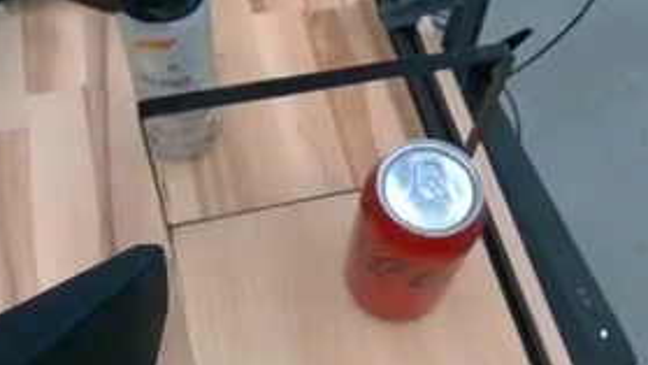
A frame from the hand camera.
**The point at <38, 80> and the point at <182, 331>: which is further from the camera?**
the point at <38, 80>

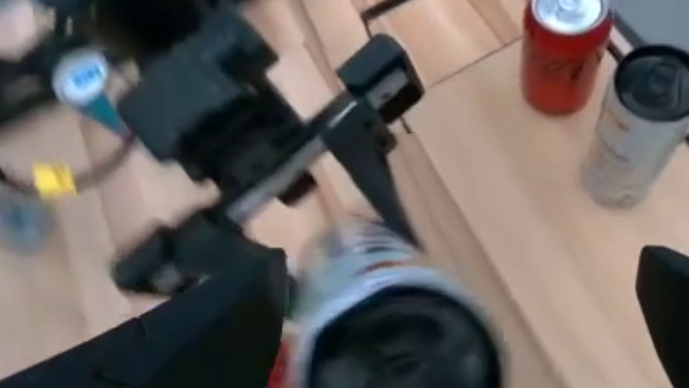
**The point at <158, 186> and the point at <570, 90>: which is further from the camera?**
the point at <158, 186>

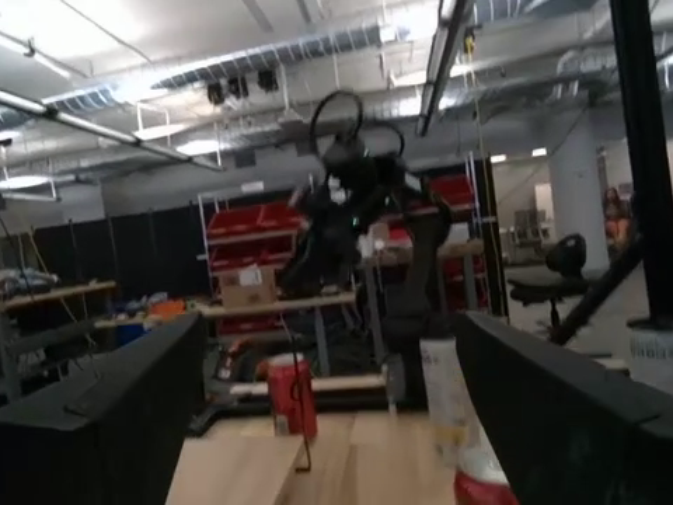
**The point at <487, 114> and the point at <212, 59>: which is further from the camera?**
the point at <487, 114>

